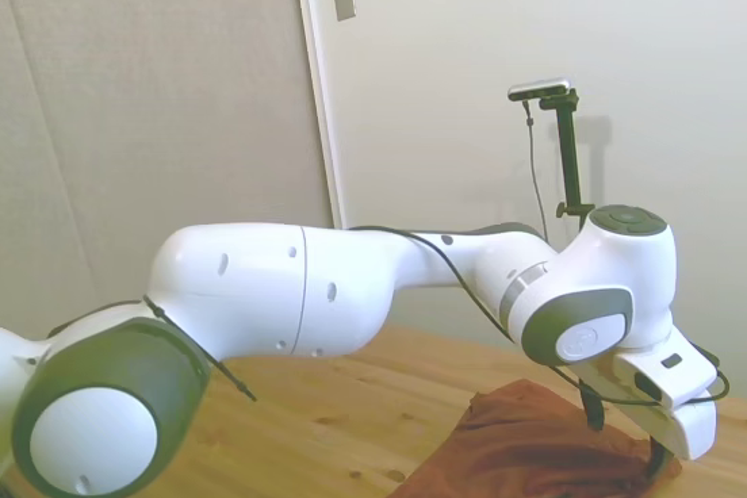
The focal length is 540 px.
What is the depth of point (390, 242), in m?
0.487
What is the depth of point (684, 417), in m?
0.522
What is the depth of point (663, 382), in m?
0.522
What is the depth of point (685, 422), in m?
0.522
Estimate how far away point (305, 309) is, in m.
0.411
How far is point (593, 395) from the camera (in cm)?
68.0
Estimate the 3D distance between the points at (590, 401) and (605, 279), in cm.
27.0
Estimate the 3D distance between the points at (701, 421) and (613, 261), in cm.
19.0
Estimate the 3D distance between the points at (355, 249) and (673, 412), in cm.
36.0
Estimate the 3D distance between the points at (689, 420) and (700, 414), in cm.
1.3
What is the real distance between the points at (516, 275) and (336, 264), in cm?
20.8
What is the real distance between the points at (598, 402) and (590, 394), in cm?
1.5
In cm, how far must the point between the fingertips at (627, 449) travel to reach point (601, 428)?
4.0
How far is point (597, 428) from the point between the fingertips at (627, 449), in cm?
4.2
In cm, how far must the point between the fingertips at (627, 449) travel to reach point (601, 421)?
4.3
